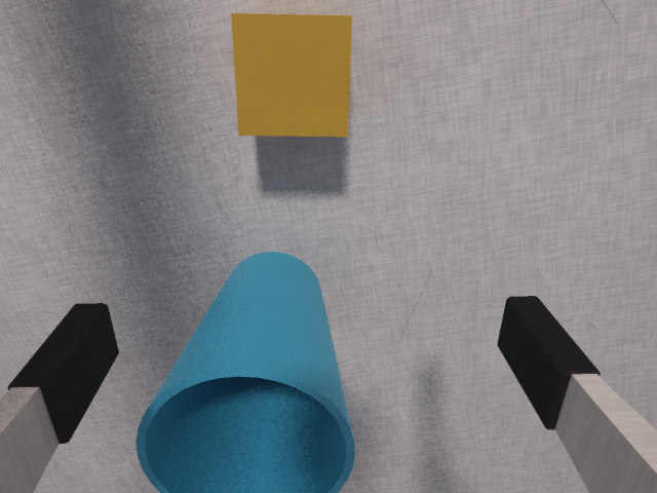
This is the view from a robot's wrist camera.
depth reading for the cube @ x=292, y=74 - 172 mm
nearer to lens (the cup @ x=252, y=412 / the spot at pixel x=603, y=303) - the cup @ x=252, y=412
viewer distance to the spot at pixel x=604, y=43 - 209 mm
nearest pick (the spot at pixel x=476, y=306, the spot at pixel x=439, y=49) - the spot at pixel x=439, y=49
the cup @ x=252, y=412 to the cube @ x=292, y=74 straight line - 152 mm
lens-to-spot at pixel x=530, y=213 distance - 244 mm
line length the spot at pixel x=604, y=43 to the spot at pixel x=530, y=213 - 83 mm
